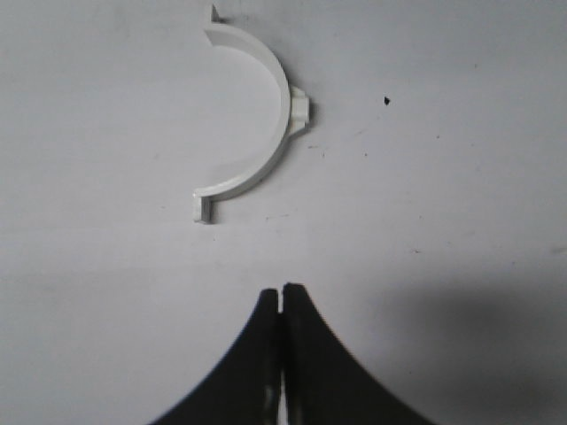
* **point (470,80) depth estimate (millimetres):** 288
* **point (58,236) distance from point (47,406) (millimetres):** 112
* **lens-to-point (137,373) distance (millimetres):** 284
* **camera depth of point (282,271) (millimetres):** 283
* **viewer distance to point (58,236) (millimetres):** 307
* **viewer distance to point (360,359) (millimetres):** 267
